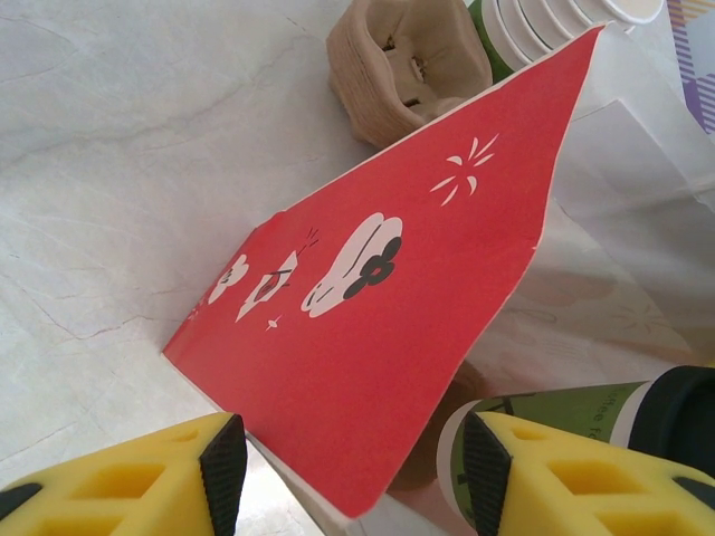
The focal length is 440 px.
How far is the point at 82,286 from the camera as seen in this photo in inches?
10.66

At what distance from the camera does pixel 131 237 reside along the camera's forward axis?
28.6 centimetres

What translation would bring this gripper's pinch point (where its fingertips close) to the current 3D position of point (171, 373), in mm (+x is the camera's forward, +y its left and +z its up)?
(196, 120, -34)

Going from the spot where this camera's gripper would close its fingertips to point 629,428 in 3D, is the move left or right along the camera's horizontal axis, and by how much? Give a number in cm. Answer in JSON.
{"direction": "right", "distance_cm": 8.3}

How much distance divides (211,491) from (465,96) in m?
0.32

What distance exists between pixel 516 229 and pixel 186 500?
74 millimetres

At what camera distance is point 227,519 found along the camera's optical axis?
8.2cm

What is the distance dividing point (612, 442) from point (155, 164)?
296 mm

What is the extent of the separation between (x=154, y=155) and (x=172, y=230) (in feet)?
0.17

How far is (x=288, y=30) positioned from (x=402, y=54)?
9.4 cm

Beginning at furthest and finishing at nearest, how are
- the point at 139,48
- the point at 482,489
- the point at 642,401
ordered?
the point at 139,48 → the point at 642,401 → the point at 482,489

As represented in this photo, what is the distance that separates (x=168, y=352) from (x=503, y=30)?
1.021ft

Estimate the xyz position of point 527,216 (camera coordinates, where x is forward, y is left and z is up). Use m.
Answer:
(0.086, -0.035, 0.011)

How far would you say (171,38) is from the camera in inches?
12.16

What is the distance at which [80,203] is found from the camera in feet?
0.90

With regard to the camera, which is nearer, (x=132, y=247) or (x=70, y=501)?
(x=70, y=501)

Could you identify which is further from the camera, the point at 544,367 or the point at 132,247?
the point at 132,247

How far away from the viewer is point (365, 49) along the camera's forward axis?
27.8 cm

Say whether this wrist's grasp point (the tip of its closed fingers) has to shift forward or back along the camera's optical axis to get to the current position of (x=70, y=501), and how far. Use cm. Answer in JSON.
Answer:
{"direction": "back", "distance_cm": 3.4}

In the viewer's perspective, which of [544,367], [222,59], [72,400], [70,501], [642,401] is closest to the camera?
[70,501]

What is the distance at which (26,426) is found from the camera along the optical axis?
0.25m

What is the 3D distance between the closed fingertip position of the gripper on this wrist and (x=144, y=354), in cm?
23.3

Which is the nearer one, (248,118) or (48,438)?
(48,438)

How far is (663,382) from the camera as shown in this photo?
0.446 ft

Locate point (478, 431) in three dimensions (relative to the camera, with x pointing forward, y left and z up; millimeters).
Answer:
(85, -25, -31)

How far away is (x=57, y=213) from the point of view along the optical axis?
0.27 m

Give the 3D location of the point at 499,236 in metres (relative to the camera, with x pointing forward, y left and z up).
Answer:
(0.089, -0.030, 0.007)
